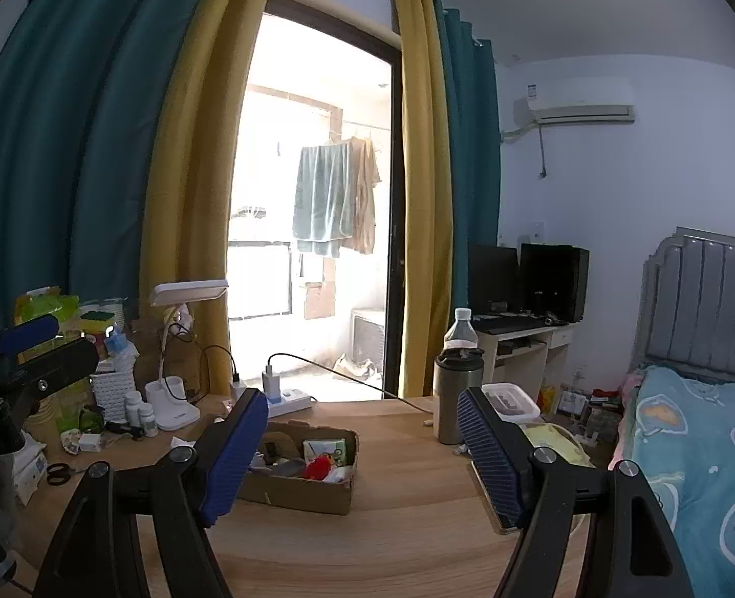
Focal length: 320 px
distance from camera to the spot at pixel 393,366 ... 154.1 centimetres
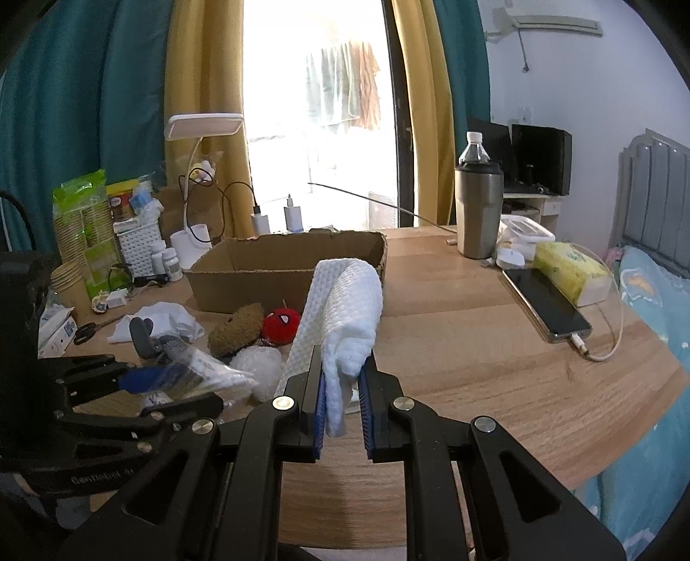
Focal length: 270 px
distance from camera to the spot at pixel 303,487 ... 13.9 centimetres
